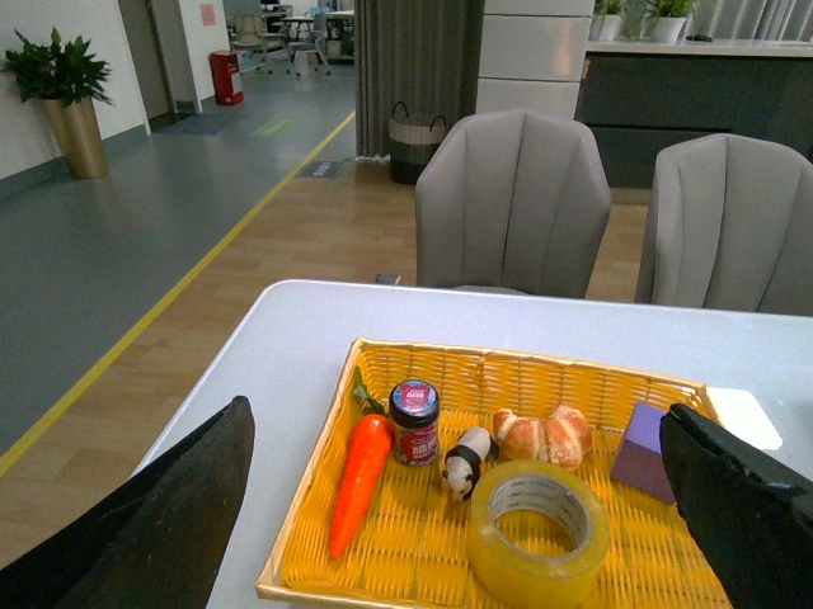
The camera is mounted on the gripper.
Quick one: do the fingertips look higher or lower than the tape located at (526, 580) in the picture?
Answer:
higher
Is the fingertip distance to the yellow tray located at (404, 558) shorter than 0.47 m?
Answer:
yes
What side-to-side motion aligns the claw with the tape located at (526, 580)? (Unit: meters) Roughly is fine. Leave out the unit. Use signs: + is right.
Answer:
0.08
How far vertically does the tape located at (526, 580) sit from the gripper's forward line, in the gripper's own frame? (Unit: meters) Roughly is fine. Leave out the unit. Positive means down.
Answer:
0.28
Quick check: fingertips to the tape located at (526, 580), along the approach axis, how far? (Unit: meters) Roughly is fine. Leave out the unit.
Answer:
0.14
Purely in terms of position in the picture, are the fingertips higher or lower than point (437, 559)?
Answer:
higher
